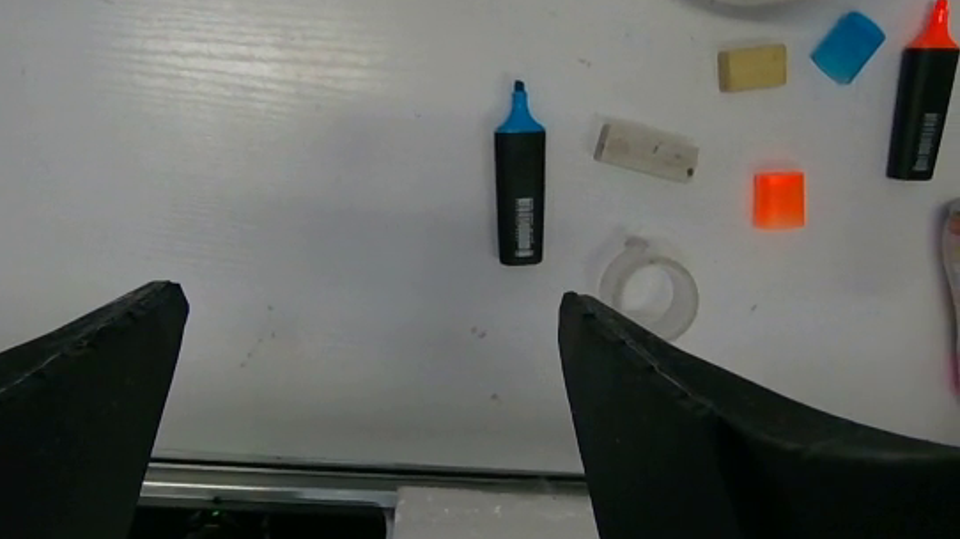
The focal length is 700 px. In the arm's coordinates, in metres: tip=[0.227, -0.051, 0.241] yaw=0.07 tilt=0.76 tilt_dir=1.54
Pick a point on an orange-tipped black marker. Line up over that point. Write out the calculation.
Orange-tipped black marker: at (932, 57)
Going straight down, the gripper lands at: (344, 199)
Gap right in the image ≈ 0.319 m
Gap up in the image ≈ 0.080 m
Image right, in the arm's axes = (cos(yaw), sin(yaw)) = (cos(0.07), sin(0.07)) = (0.998, 0.070)
Image up, in the arm's axes = (-sin(yaw), cos(yaw)) = (-0.070, 0.998)
Move = gap right · image right + gap up · image up = 0.319 · (0.998, 0.070) + 0.080 · (-0.070, 0.998) = (0.313, 0.102) m
Goal = tip + move = (0.227, -0.051) + (0.313, 0.102) = (0.540, 0.051) m
Length of the move = √(0.313² + 0.102²) = 0.329 m
Lined up already (within 0.02 m)? 0.329 ≥ 0.02, so no
